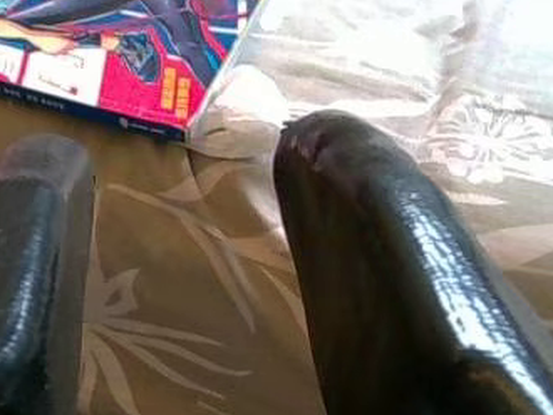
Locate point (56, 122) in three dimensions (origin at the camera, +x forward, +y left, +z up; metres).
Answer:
(0.340, 0.113, 0.043)

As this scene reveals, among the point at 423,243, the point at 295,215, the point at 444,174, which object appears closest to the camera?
the point at 423,243

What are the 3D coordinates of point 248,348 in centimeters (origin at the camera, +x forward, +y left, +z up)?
(35.8, 1.5, -7.6)

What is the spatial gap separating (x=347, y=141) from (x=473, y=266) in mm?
24

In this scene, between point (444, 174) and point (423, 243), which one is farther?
point (444, 174)

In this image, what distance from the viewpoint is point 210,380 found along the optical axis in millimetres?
388

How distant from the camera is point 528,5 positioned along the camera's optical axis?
0.41 m

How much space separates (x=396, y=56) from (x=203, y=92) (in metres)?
0.11

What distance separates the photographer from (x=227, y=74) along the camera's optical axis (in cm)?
34.7

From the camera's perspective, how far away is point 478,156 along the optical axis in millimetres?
342

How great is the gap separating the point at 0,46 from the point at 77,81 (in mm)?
53

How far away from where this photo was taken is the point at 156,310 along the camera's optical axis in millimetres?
367

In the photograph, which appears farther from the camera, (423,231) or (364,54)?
(364,54)

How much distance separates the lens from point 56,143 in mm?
85

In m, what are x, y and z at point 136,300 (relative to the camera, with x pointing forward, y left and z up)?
(0.366, 0.077, -0.052)

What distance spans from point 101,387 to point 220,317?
0.13 meters

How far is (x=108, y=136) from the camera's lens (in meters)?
0.34

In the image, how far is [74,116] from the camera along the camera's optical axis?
339mm

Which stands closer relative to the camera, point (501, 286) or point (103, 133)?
point (501, 286)

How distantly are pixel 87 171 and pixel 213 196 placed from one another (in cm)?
24.2

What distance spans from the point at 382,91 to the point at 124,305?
7.10 inches

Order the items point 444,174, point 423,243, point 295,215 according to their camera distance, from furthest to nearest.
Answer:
1. point 444,174
2. point 295,215
3. point 423,243

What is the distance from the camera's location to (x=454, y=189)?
33.0cm
